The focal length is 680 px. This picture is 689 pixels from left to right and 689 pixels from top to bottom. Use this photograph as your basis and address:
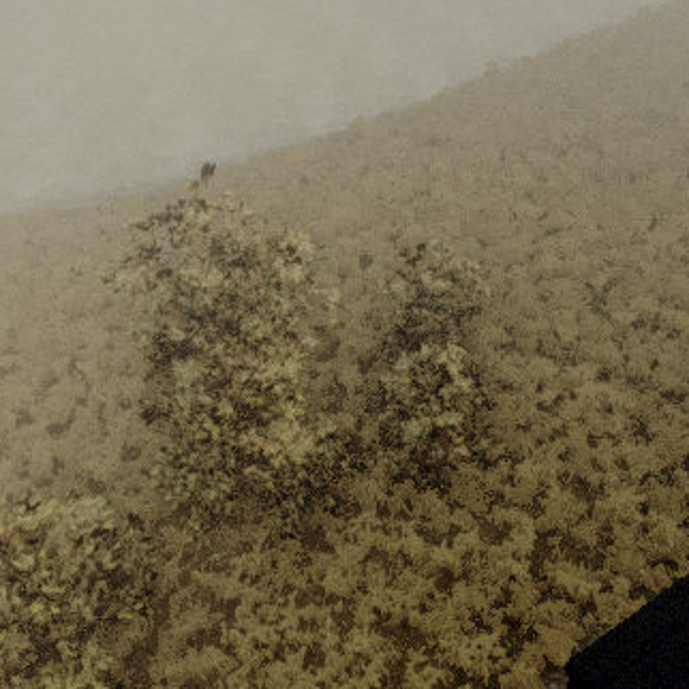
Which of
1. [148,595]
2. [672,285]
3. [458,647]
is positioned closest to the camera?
[458,647]

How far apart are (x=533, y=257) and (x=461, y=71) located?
13500 millimetres

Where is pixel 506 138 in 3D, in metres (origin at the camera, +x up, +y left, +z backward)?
(6.82, -5.32, -21.64)

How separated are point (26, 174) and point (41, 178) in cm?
78

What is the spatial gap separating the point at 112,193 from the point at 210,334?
1220cm

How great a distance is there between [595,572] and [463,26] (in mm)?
28430

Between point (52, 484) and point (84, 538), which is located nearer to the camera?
point (84, 538)

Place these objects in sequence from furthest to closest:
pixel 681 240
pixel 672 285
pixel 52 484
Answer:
1. pixel 681 240
2. pixel 672 285
3. pixel 52 484

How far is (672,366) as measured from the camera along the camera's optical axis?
14.5 meters

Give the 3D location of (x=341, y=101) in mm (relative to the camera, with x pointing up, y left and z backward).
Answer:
(9782, 140, -26281)

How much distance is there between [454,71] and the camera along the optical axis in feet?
90.9

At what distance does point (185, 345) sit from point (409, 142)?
12723 mm

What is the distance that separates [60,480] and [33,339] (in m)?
4.47

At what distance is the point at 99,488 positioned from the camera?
13.6 m

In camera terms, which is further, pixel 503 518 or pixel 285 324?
pixel 503 518

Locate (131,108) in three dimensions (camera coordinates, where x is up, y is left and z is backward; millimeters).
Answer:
(9703, 8730, -26934)

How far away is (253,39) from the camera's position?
107 feet

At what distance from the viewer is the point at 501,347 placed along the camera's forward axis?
613 inches

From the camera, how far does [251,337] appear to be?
10694 millimetres

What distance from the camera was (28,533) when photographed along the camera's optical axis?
9.44 metres

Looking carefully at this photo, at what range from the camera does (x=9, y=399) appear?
14.9m

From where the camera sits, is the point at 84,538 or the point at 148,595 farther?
the point at 148,595

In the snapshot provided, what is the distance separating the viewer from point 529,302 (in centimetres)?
1592
